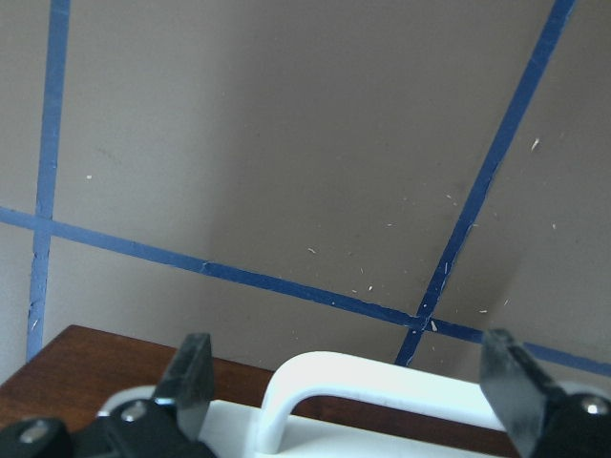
The spot at pixel 369,325: less than 10 cm from camera? True or false? false
Estimate the distance that separates the spot at pixel 539,178 and the spot at pixel 160,32. (Unit: centimetres) 21.8 cm
From where this photo was taken, how far away is the spot at pixel 539,178, in centimetres? 25.0 cm
please estimate depth for the spot at pixel 111,196
(Unit: centimetres) 25.7 cm
